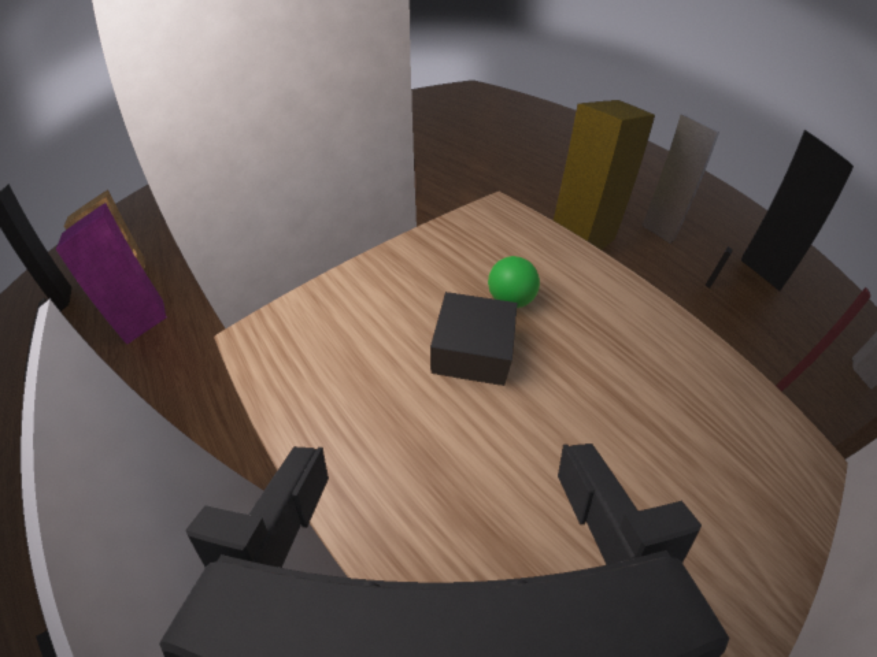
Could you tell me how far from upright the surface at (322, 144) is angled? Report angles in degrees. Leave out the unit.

0

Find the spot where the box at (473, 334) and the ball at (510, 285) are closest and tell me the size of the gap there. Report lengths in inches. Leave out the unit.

0.8

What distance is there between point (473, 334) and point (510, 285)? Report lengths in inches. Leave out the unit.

3.5

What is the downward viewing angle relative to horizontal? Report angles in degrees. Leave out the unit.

50

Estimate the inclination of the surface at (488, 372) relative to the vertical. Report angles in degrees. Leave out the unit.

0

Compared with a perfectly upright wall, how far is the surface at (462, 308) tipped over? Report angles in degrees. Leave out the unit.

90

